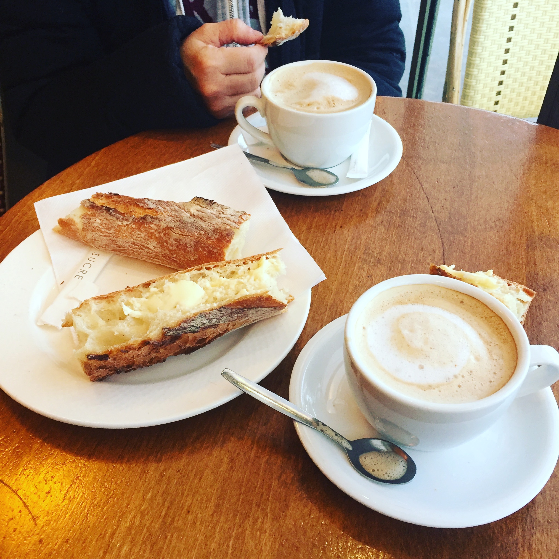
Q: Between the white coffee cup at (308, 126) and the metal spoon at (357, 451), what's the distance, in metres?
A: 0.303 m
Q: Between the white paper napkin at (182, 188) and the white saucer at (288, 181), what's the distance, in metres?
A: 0.096 m
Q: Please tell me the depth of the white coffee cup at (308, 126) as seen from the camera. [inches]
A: 23.4 in
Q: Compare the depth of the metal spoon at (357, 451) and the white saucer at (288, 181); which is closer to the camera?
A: the metal spoon
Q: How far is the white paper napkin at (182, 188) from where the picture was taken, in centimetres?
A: 59.6 cm
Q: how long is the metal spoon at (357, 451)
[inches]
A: 5.0 in
